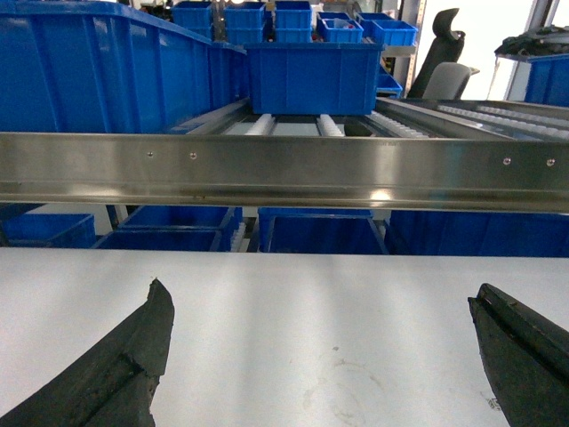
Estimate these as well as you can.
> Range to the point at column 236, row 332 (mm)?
421 mm
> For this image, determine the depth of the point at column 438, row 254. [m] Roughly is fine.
0.86 m
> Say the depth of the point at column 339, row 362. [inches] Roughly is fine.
15 in
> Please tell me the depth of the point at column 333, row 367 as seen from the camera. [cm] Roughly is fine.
38 cm
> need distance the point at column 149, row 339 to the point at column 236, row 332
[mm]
349 mm
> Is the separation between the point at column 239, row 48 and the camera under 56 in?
yes
